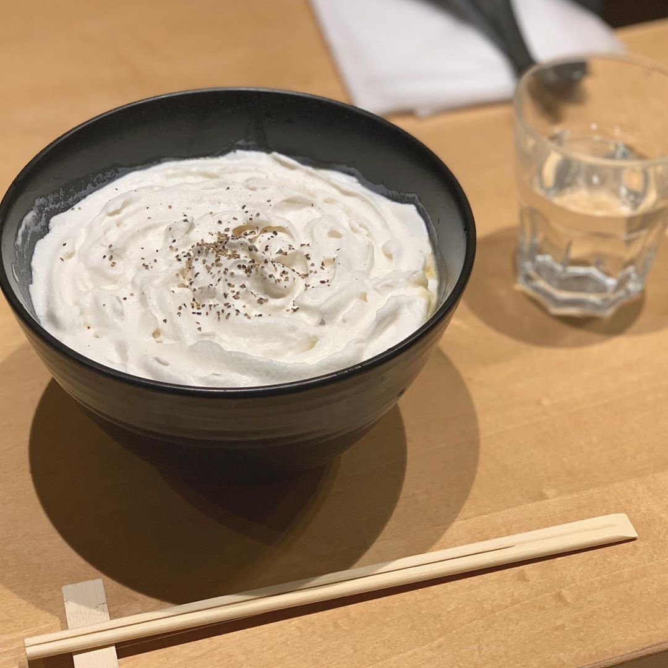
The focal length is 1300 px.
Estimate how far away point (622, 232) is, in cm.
59.6
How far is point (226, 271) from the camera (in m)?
0.47
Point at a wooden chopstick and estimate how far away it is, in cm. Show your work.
Pixel: (342, 584)
Opposite edges: (29, 649), (633, 527)
Apparent size = sqrt((633 - 29)^2 + (649 - 527)^2) = 616 px
Physical size: about 21.9 cm
Depth = focal length * physical size / apparent size = 1300 * 21.9 / 616 = 46.2 cm
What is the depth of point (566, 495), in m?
0.51
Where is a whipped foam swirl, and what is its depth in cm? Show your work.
Pixel: (234, 270)
Opposite edges: (33, 277), (434, 267)
Apparent size = sqrt((434 - 33)^2 + (277 - 267)^2) = 401 px
Physical size: about 14.7 cm
Depth = focal length * physical size / apparent size = 1300 * 14.7 / 401 = 47.7 cm
